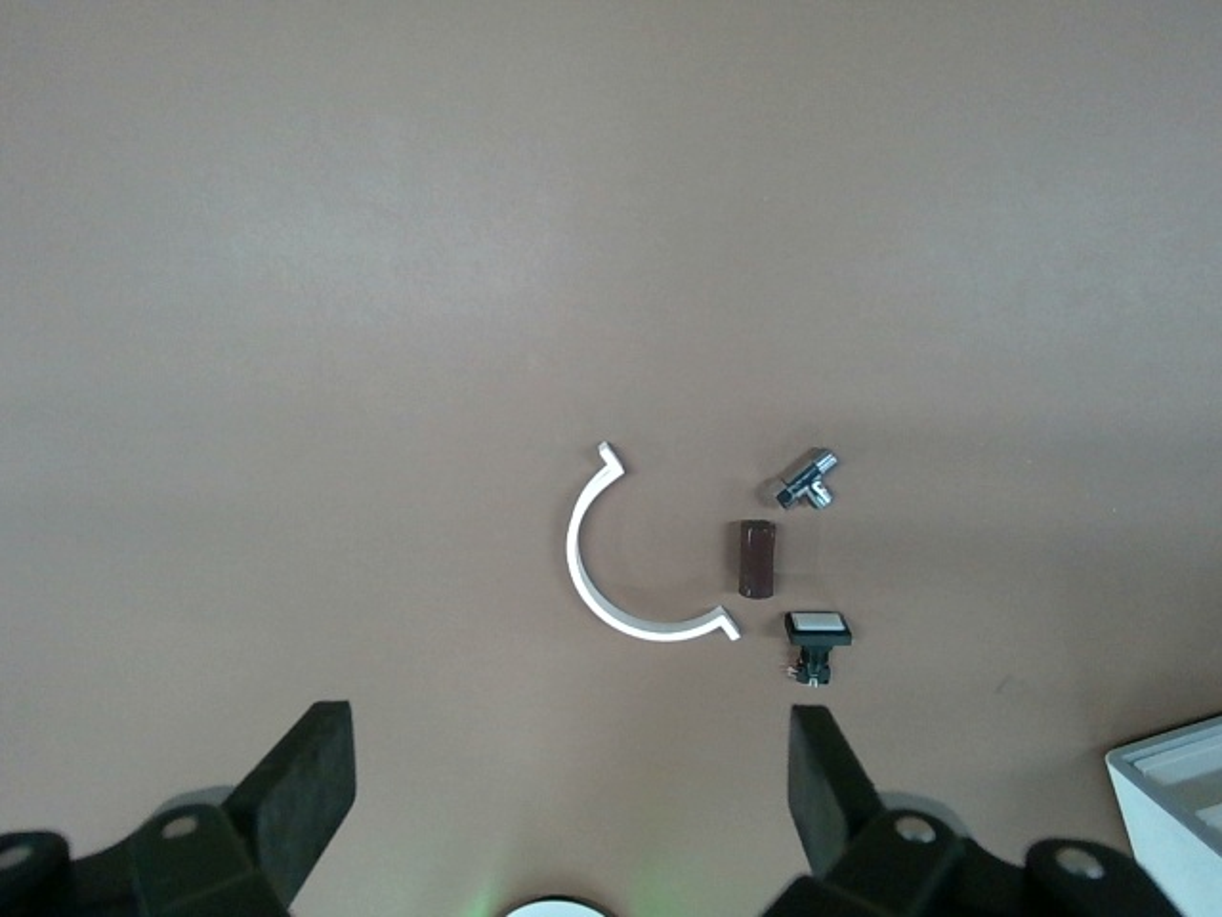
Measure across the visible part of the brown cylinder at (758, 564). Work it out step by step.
Physical size ≈ 6.5 cm
Endpoints: (758, 520), (758, 598)
Apparent size = 598 - 520 = 78 px
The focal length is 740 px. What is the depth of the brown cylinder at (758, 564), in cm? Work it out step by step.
Depth = focal length × physical size / apparent size = 740 × 6.5 / 78 = 61.7 cm
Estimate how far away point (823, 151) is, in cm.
57.3
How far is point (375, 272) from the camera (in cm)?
60.2
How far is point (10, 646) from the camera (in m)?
0.676
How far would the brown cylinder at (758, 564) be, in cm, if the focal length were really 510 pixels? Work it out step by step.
Depth = focal length × physical size / apparent size = 510 × 6.5 / 78 = 42.5 cm
